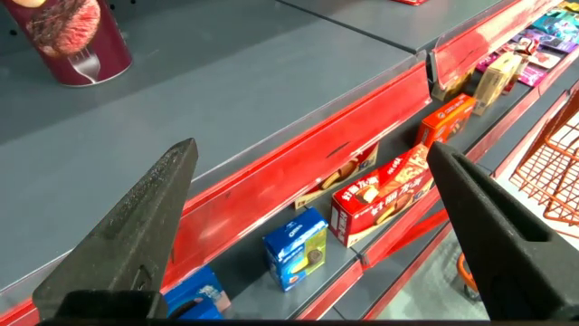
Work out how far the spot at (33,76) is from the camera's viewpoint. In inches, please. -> approx. 10.7in
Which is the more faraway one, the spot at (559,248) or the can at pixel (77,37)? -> the can at pixel (77,37)
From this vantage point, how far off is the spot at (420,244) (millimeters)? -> approx. 1038mm
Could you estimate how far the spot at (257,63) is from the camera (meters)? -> approx. 0.267m
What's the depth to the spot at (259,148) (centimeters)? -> approx. 19.5cm
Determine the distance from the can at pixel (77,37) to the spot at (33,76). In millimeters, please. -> approx. 83mm
